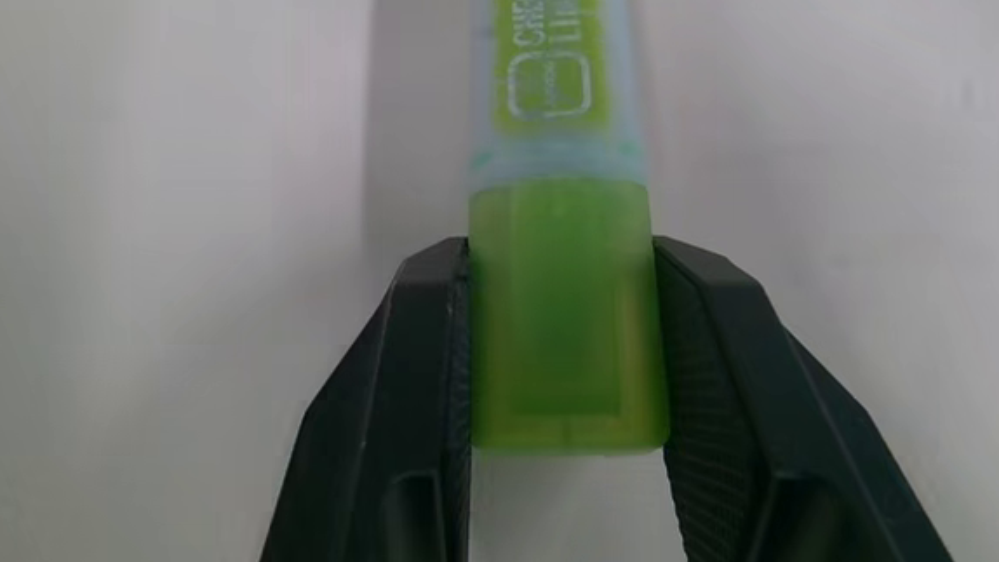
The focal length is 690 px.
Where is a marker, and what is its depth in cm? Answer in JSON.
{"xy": [566, 326], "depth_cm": 8.0}
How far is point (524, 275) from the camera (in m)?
0.083
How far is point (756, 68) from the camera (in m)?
0.123
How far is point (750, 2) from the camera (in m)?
0.129
